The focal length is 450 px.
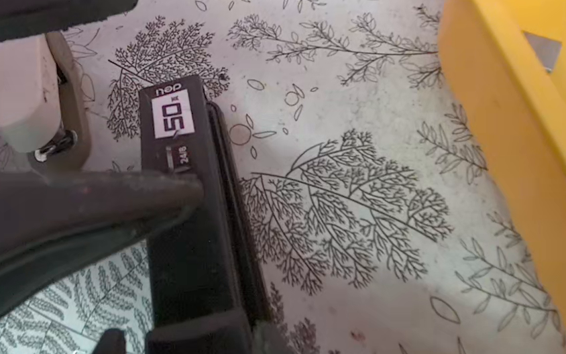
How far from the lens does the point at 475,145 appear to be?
0.179 meters

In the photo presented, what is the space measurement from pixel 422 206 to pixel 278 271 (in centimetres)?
5.4

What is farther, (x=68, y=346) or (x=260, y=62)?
(x=260, y=62)

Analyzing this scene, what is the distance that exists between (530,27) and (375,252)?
0.101 metres

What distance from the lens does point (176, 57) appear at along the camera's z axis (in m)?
0.198

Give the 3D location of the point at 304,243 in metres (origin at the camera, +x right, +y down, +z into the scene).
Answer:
(0.006, 0.021, 0.171)

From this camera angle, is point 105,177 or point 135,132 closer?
point 105,177

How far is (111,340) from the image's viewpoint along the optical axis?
0.088 metres

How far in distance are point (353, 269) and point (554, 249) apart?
0.183 feet

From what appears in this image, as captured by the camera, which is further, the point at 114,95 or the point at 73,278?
the point at 114,95

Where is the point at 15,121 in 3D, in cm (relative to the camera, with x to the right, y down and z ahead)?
(-9.6, -1.8, 14.7)

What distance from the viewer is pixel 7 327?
165mm

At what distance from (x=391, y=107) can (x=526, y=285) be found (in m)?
0.067

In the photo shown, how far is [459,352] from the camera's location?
159 millimetres

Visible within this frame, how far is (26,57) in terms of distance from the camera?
0.524 feet

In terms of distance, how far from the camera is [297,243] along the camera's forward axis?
17.1 centimetres

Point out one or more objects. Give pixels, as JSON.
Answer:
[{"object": "black stapler", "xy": [184, 256]}]

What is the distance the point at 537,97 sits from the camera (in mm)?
111
